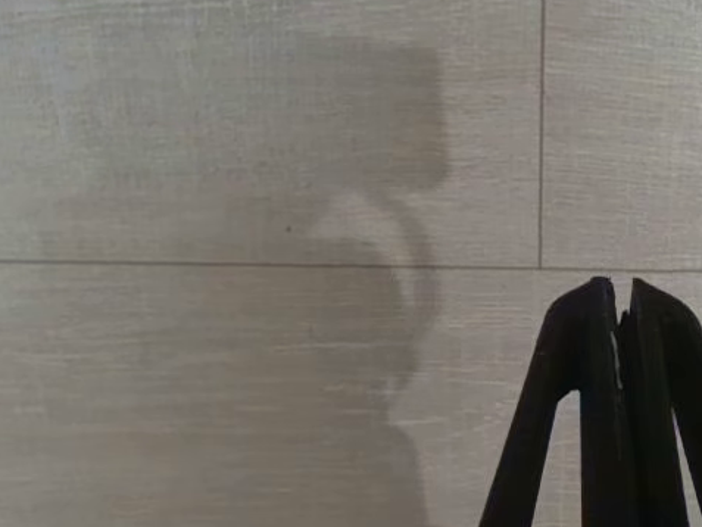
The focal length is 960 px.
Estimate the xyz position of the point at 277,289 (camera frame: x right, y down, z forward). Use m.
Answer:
(-0.032, 0.012, 0.468)

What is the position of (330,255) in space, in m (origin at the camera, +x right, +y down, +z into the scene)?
(-0.007, -0.004, 0.458)

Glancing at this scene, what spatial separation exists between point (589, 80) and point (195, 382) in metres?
0.240

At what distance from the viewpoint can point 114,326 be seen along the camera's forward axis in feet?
1.613

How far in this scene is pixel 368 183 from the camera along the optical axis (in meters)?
0.444

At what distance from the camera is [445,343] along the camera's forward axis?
460 mm

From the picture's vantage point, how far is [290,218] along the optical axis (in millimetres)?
456

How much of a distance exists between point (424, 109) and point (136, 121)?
129 mm

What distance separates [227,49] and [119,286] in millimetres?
126

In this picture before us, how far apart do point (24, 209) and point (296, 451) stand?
17.0 cm

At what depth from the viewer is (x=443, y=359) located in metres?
0.463

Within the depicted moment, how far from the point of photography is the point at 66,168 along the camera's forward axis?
0.470 meters

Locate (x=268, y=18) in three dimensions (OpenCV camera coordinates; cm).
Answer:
(-3.2, -10.3, 43.1)

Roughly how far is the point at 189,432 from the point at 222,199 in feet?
0.406

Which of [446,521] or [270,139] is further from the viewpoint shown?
[446,521]

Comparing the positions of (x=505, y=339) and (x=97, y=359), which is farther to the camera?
(x=97, y=359)

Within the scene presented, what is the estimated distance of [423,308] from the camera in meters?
0.457

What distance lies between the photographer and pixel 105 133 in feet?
1.515

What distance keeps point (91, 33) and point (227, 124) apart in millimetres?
67

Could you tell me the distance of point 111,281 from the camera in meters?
0.484
